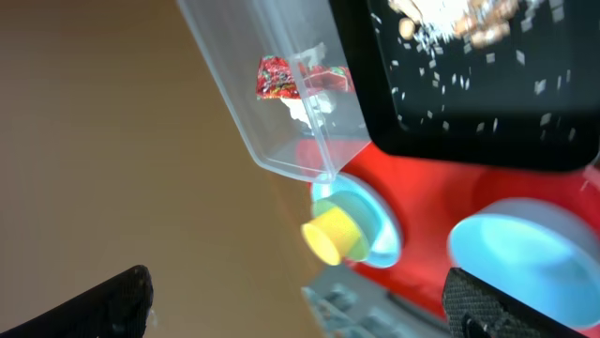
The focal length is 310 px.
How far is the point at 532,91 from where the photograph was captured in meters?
0.229

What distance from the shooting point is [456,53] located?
25.5 cm

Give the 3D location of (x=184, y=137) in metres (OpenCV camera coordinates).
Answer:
(-0.232, -0.062, 0.625)

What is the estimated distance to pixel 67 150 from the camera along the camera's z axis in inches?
20.41

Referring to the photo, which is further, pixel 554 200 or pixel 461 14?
pixel 554 200

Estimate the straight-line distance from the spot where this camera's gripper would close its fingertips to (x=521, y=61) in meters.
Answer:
0.240

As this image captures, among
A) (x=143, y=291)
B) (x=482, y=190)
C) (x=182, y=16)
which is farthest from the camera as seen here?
(x=182, y=16)

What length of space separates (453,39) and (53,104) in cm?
59.0

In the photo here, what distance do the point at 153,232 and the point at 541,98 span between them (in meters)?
0.639

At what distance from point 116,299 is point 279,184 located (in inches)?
24.84

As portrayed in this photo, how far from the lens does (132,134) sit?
0.570 m

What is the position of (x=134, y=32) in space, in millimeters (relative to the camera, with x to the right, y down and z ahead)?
(-298, -248, 553)

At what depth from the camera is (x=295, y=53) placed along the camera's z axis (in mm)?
268

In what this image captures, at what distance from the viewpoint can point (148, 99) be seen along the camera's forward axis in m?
0.579

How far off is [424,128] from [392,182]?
0.341 feet

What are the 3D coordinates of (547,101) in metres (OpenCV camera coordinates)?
(0.187, -0.049, 0.225)

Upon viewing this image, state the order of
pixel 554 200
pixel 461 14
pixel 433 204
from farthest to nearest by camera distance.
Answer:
1. pixel 433 204
2. pixel 554 200
3. pixel 461 14

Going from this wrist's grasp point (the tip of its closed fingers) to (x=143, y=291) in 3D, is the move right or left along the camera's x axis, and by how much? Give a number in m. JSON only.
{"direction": "left", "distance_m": 0.046}

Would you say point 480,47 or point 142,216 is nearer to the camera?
point 480,47

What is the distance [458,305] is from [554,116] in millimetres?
218

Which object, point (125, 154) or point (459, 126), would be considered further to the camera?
point (125, 154)

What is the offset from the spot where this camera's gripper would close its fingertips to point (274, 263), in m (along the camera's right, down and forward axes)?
(-0.059, 0.212, 0.693)

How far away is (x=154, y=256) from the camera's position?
0.618 metres

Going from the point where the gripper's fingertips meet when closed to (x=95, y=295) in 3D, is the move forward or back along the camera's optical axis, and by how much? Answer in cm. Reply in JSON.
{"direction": "back", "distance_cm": 2.4}

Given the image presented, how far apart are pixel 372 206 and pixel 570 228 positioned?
0.732ft

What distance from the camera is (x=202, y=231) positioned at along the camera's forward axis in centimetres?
67.1

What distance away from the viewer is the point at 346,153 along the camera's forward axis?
1.102 feet
